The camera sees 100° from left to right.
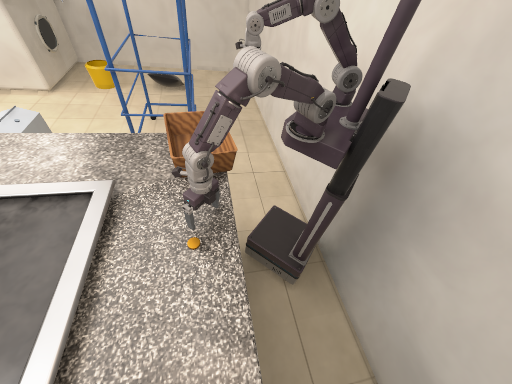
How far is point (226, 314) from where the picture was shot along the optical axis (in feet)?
1.927

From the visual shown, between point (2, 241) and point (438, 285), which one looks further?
point (438, 285)

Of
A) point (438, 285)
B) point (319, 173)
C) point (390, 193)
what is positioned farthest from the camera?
point (319, 173)

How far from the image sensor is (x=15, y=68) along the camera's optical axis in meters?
2.667

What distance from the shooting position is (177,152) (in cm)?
100.5

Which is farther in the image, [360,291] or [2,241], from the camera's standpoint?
[360,291]

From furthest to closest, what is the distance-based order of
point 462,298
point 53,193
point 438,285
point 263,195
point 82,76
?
point 82,76
point 263,195
point 438,285
point 462,298
point 53,193

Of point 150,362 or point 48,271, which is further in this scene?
point 48,271

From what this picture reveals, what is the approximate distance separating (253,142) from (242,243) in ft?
4.709

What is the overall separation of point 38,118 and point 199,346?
2.588m

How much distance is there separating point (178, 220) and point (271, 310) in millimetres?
1039

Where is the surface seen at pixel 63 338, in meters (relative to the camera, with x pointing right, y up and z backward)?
(-0.419, -0.319, -0.470)

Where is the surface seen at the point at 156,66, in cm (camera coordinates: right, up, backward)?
(-182.6, 230.3, -396.1)

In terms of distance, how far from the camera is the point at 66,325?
0.485m

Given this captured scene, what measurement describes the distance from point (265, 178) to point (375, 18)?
1.506 metres

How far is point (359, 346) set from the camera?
1.368 m

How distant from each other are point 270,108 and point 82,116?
233.1cm

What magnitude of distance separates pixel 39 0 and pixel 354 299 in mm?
4936

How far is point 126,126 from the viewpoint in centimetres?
262.1

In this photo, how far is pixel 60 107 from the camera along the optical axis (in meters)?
2.714

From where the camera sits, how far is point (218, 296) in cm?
61.6

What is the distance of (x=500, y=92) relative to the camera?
66.5cm

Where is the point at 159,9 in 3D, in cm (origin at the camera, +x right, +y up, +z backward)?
(-152.1, 287.7, -340.2)
